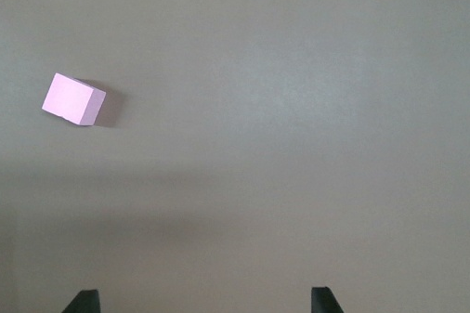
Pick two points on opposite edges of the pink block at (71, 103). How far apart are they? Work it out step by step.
True size ~ 6.2 cm
Opposite edges: (65, 119), (81, 82)
Size in the image = sqrt((81 - 65)**2 + (119 - 82)**2) = 40 px
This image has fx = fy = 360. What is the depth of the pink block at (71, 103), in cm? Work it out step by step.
Depth = focal length * true size / size in the image = 360 * 6.2 / 40 = 55.8 cm
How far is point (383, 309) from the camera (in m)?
0.639
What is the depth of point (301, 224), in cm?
62.2
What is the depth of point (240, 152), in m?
0.608
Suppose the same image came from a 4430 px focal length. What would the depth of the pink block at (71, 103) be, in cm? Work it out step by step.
Depth = focal length * true size / size in the image = 4430 * 6.2 / 40 = 686.6 cm
